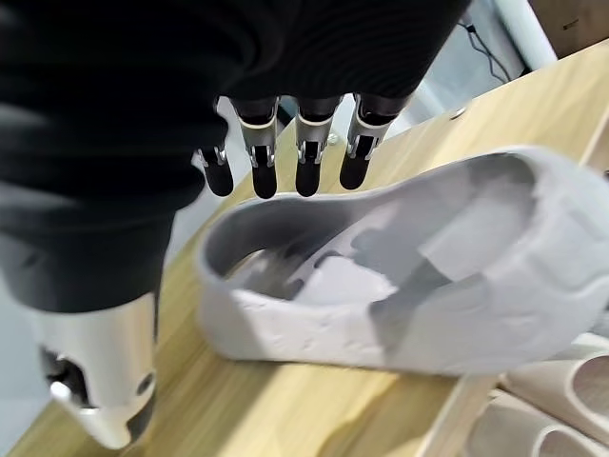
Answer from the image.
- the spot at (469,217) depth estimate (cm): 15.0
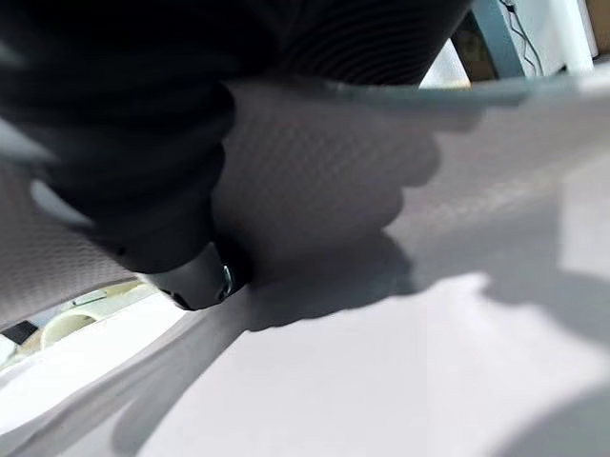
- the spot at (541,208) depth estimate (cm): 7.5
